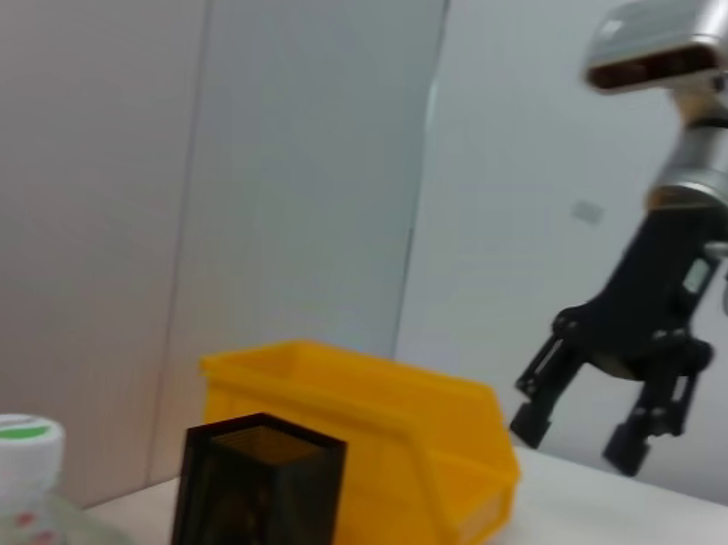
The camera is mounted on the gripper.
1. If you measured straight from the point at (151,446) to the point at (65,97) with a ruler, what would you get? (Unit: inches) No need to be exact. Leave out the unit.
11
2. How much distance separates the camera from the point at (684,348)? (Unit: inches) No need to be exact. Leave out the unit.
20
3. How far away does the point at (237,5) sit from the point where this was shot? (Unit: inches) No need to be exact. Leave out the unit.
28
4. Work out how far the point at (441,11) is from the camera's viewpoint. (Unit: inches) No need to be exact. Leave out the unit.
40
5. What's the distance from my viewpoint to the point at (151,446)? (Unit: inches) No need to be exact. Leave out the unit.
29
